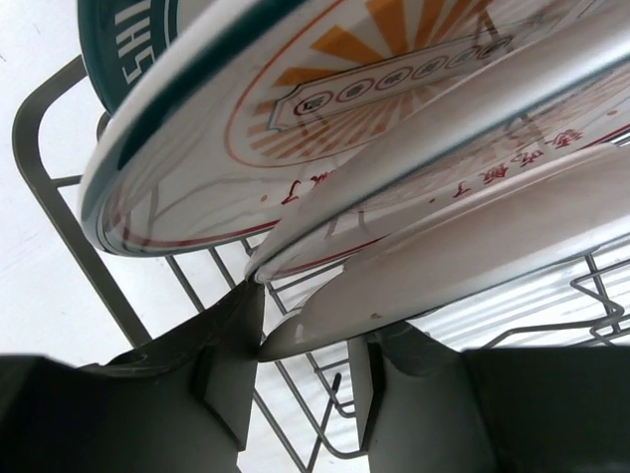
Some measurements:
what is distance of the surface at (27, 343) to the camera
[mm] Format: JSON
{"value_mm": 320}
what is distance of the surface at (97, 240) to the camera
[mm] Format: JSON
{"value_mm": 86}
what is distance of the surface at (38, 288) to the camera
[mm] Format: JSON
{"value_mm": 303}
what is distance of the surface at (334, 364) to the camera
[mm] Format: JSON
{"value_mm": 273}
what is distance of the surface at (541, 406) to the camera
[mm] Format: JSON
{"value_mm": 31}
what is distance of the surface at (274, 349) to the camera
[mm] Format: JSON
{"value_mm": 108}
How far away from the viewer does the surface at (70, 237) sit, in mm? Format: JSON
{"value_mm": 148}
